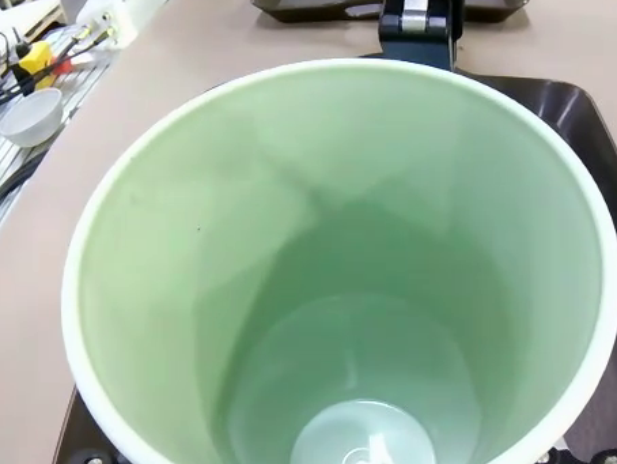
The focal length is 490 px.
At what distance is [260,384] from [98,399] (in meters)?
0.099

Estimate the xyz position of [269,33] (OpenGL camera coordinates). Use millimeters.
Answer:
(-42, 203, -475)

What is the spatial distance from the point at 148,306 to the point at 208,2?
0.555m

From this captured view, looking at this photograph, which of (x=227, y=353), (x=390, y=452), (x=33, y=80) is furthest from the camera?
(x=33, y=80)

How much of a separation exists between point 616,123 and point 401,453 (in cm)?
30.3

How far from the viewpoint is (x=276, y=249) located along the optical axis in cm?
15.1

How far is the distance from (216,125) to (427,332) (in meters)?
0.102

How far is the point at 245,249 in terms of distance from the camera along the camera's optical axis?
0.144 meters

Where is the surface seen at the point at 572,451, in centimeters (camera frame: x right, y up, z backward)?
(11.6, -9.7, -18.1)

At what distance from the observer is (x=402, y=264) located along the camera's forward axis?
15.6cm

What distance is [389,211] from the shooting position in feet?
0.474

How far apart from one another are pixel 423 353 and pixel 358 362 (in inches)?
1.04

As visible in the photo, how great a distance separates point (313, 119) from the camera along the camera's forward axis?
0.129m

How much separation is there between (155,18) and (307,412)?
1.777ft

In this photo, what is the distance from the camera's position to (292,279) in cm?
16.0

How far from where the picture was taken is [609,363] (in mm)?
204

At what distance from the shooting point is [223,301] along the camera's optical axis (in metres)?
0.143

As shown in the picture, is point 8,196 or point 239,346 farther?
point 8,196

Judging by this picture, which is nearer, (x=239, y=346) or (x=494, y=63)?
(x=239, y=346)

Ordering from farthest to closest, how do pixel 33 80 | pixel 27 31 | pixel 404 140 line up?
1. pixel 27 31
2. pixel 33 80
3. pixel 404 140

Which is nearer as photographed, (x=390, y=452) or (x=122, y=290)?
(x=122, y=290)

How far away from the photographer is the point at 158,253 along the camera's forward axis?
11.8 cm

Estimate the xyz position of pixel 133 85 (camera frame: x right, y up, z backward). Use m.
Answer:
(-0.173, 0.144, -0.449)
